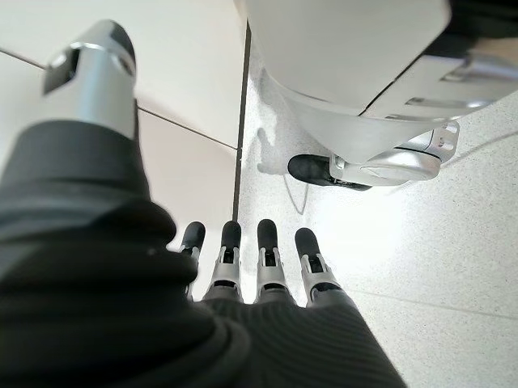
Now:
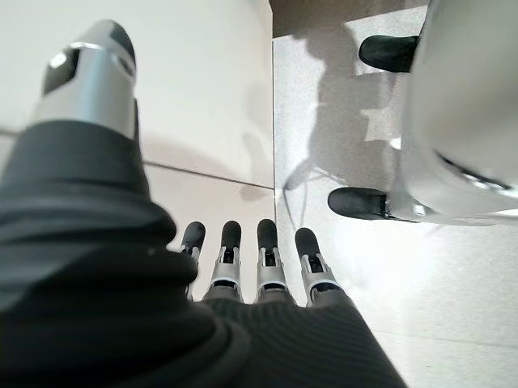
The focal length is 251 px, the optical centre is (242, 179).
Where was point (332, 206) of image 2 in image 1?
[291, 171]
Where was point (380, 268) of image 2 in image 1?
[324, 228]
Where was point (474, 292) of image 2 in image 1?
[401, 252]
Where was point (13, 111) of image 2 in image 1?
out of view
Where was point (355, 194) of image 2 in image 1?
[312, 161]
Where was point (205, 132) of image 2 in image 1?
[153, 72]
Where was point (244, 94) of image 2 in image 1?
[205, 45]
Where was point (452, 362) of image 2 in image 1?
[373, 310]
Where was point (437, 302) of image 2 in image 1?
[368, 259]
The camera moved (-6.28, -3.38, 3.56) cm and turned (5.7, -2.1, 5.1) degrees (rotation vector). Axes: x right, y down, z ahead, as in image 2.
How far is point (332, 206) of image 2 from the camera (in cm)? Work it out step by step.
Match in image 1: (291, 171)
Lens distortion: small
Without the rotation = (291, 171) rotated by (-5.7, 2.1, -5.1) degrees = (301, 191)
Disparity in x = 301 - 332 = -31 px
Pixels from centre = 301 - 242 = 59 px
Depth = (focal length · move right - pixels from centre · move ahead) / disparity = (251 · (-6.28) - 59 · 3.56) / (-31) = (-1576.28 - 210.04) / (-31) = -1786.32 / (-31) = 57.6 cm
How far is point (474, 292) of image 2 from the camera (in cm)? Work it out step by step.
Match in image 1: (401, 252)
Lens distortion: too large to triangulate
Depth by eye ≈ 49.9 cm
